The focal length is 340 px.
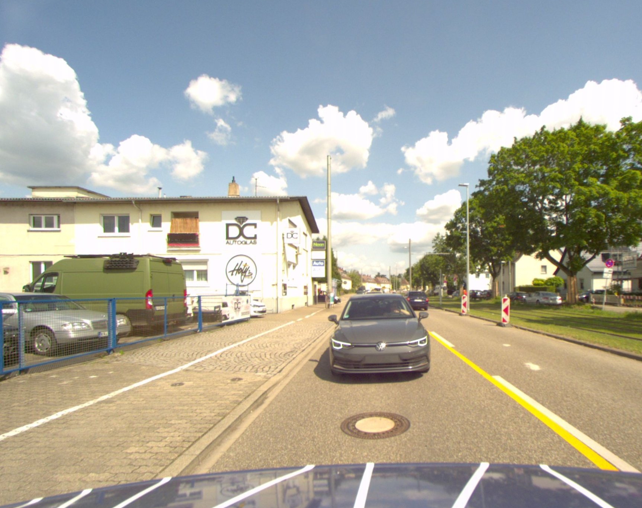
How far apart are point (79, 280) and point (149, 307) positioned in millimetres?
3453

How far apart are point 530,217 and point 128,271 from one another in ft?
84.3

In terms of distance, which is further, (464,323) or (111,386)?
(464,323)

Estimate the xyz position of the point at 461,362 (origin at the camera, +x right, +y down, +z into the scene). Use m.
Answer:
(3.16, 2.41, 6.97)

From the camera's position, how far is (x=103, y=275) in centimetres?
1138

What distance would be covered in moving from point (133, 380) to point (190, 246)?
1725cm

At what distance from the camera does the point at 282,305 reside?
71.7ft

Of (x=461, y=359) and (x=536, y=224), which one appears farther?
(x=536, y=224)

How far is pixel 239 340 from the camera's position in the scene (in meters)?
10.9

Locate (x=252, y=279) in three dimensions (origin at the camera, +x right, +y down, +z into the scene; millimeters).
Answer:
(-4191, 1686, 22332)

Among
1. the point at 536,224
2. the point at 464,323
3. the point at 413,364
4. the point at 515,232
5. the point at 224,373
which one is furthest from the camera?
the point at 515,232

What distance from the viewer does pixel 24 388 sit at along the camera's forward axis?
6.09 metres

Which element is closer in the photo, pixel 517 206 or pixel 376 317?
pixel 376 317

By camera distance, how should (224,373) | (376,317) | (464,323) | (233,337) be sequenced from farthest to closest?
(464,323), (233,337), (376,317), (224,373)

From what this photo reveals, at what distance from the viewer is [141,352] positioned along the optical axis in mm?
9357

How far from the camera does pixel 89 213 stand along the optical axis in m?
24.5

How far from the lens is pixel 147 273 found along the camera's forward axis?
11.2 meters

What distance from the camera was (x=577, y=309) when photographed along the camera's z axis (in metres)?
20.2

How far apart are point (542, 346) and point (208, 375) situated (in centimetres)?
859

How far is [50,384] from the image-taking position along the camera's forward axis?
6256mm

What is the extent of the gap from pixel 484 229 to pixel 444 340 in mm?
34742

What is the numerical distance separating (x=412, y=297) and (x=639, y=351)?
50.8 ft

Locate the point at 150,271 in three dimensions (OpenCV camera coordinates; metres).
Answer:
(-5.12, 0.62, 11.36)
